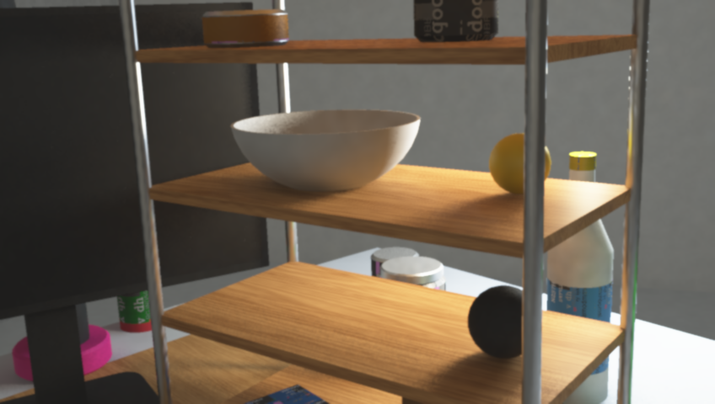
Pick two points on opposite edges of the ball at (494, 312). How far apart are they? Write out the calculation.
Real size ≈ 6.2 cm
Opposite edges: (494, 356), (495, 286)
Size in pixels = √((495 - 494)² + (356 - 286)²) = 70 px
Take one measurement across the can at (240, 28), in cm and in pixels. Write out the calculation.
Real size ≈ 8.2 cm
Opposite edges: (203, 30), (288, 27)
Size in pixels = √((288 - 203)² + (30 - 27)²) = 85 px
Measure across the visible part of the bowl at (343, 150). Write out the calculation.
Real size ≈ 16.2 cm
Opposite edges: (241, 150), (407, 150)
Size in pixels = 407 - 241 = 166 px
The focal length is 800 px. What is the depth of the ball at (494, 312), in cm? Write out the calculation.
Depth = focal length · real size / size in pixels = 800 · 6.2 / 70 = 70.9 cm
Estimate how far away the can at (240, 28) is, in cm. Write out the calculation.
Depth = focal length · real size / size in pixels = 800 · 8.2 / 85 = 77.2 cm
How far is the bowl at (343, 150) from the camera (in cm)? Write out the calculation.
Depth = focal length · real size / size in pixels = 800 · 16.2 / 166 = 78.1 cm
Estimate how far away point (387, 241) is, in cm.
442.7
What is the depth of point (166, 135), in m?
0.961
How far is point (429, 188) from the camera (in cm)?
79.0
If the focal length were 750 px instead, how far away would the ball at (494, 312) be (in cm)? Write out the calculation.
Depth = focal length · real size / size in pixels = 750 · 6.2 / 70 = 66.4 cm
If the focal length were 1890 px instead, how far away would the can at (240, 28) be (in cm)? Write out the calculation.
Depth = focal length · real size / size in pixels = 1890 · 8.2 / 85 = 182.3 cm
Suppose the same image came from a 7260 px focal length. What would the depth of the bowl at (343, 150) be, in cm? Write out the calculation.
Depth = focal length · real size / size in pixels = 7260 · 16.2 / 166 = 708.5 cm
